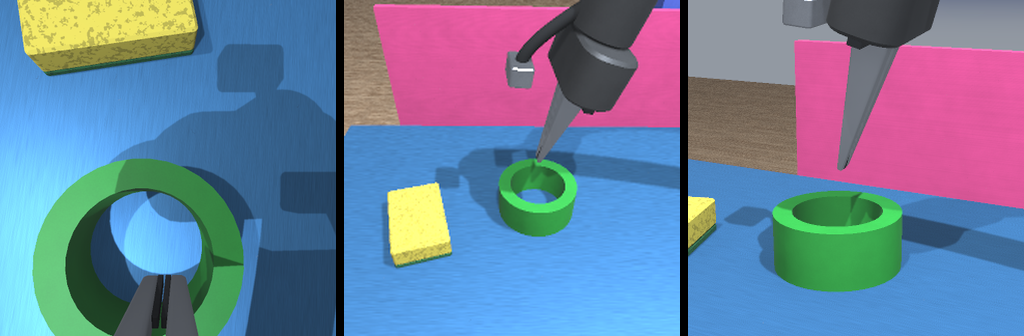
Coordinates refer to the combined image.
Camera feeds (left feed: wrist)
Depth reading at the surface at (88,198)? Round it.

15 centimetres

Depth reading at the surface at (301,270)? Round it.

19 centimetres

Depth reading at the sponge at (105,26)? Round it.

18 centimetres

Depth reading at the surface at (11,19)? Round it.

21 centimetres

